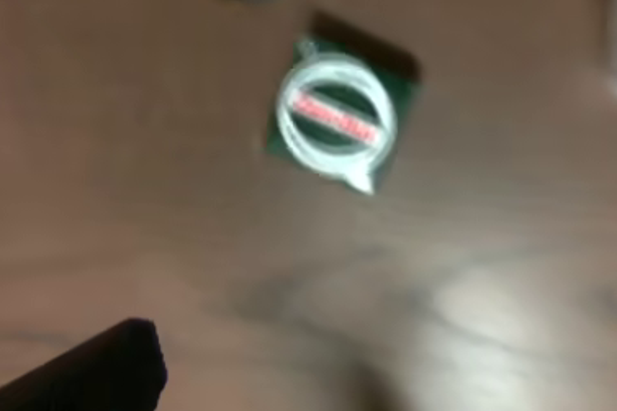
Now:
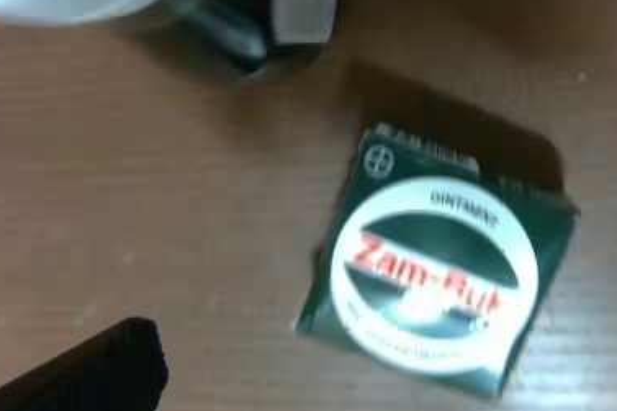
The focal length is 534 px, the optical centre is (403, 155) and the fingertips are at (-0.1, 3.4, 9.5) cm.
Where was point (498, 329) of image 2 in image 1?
[370, 149]
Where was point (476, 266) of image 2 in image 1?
[358, 111]
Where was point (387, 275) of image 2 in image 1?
[310, 116]
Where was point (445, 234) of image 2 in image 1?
[343, 93]
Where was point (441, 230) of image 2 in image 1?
[340, 90]
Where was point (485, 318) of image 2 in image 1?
[364, 142]
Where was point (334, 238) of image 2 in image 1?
[282, 93]
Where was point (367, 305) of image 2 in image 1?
[300, 134]
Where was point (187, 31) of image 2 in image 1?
out of view
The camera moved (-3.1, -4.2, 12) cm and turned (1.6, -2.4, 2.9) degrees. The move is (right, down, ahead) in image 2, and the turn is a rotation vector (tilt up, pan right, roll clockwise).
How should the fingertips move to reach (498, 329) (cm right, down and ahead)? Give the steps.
Match in image 1: (370, 149)
Lens distortion: small
Without the rotation = (370, 149) rotated by (-1.6, 2.4, -2.9) degrees = (393, 165)
Shift in y = 165 - 329 = -164 px
Pixels from centre = 165 - 155 = 10 px
Depth = (focal length * move down - pixels from centre * move ahead) / shift = (534 * (-4.2) - 10 * 12) / (-164) = (-2242.8 - 120) / (-164) = -2362.8 / (-164) = 14.4 cm
Right of the camera = (x - centre x) * depth / focal length = (498 - 403) * 14.4 / 534 = 2.6 cm
Down from the camera = (y - centre y) * depth / focal length = (329 - 155) * 14.4 / 534 = 4.7 cm
Offset = (right, down, depth) - fingertips = (2.6, 4.7, 14.4) - (-0.1, 3.4, 9.5) = (2.7, 1.3, 4.9) cm
Between the fingers? no
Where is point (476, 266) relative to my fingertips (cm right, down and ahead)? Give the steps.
Match in image 1: (358, 111)
Lens distortion: small
Without the rotation = (358, 111) rotated by (-1.6, 2.4, -2.9) degrees = (379, 128)
Shift in y = 128 - 266 = -138 px
Pixels from centre = 128 - 155 = -27 px
Depth = (focal length * move down - pixels from centre * move ahead) / shift = (534 * (-4.2) - (-27) * 12) / (-138) = (-2242.8 - (-324)) / (-138) = -1918.8 / (-138) = 13.9 cm
Right of the camera = (x - centre x) * depth / focal length = (476 - 403) * 13.9 / 534 = 1.9 cm
Down from the camera = (y - centre y) * depth / focal length = (266 - 155) * 13.9 / 534 = 2.9 cm
Offset = (right, down, depth) - fingertips = (1.9, 2.9, 13.9) - (-0.1, 3.4, 9.5) = (2.0, -0.5, 4.4) cm
Between the fingers? no
